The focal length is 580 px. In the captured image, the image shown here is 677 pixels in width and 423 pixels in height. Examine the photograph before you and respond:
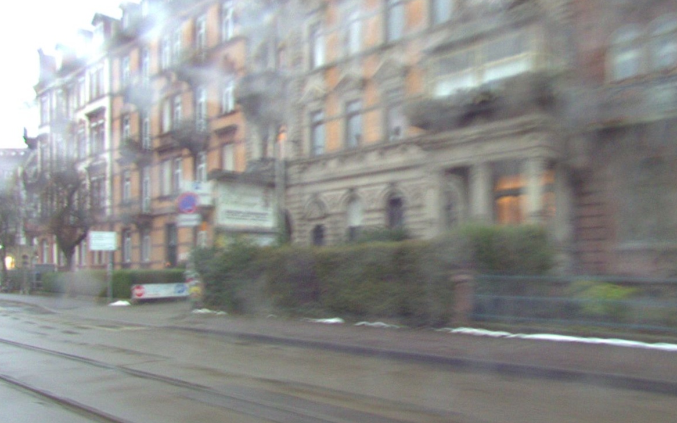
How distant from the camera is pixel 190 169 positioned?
107 feet

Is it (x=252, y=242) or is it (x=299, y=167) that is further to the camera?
(x=299, y=167)

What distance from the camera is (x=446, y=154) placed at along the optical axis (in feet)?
58.5

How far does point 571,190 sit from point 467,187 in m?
3.55

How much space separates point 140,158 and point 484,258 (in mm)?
27496

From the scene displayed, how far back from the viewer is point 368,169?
2290cm

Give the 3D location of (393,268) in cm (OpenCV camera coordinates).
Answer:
(132, 130, 1361)

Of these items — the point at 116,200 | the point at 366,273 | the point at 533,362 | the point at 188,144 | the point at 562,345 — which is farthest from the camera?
the point at 116,200

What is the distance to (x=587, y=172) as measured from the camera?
15901 millimetres

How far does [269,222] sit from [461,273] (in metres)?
10.7

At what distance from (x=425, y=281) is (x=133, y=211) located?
28.4 m

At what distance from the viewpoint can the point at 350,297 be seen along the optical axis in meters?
14.6

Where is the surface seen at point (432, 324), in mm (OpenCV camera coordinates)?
(2144, 2485, 12844)

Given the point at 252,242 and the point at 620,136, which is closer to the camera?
the point at 620,136

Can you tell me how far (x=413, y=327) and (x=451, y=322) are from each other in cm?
107

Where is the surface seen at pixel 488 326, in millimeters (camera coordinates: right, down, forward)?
(3151, 2344, 11792)

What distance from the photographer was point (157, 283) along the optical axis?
25075 mm

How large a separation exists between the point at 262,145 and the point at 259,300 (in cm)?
1191

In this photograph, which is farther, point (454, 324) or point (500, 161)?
point (500, 161)

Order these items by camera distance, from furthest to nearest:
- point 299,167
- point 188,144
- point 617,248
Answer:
point 188,144 > point 299,167 > point 617,248

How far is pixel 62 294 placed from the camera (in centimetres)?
3102

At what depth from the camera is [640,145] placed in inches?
597

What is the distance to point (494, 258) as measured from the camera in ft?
42.4
